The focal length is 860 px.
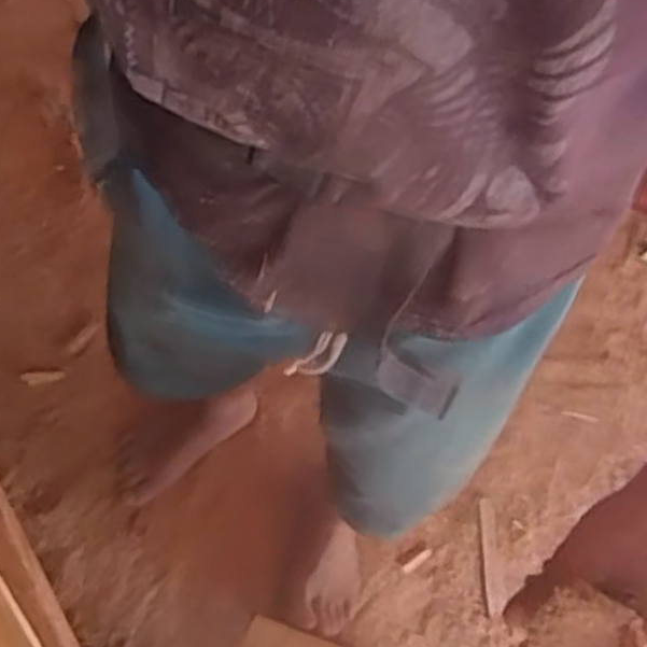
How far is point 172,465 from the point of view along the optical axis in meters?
1.196

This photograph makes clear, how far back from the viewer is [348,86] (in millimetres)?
259

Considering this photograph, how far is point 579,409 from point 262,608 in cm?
55.8

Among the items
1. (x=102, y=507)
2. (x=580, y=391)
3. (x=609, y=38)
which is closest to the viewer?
(x=609, y=38)

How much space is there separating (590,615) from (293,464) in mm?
809

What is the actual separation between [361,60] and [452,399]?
0.408 m

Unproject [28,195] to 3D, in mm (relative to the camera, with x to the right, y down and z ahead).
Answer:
(-449, -195, 1275)

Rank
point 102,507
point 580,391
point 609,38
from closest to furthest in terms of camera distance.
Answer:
point 609,38, point 102,507, point 580,391

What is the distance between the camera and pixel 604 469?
1.317 metres

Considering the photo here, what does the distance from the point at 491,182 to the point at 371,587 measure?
96.1 cm

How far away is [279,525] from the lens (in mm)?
1211

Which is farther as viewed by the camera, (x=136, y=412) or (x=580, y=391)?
(x=580, y=391)

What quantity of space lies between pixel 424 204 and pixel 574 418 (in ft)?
3.561

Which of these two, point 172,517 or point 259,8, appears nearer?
point 259,8

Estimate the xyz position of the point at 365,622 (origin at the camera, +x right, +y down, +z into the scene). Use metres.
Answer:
(0.054, 0.399, 1.148)

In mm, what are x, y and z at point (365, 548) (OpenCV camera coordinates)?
(55, 307, 1178)

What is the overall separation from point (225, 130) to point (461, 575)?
38.85 inches

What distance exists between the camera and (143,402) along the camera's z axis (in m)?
1.221

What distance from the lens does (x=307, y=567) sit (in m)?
1.130

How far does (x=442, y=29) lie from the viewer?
0.242 m

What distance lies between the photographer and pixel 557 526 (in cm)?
128.8

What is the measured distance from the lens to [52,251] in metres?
1.262
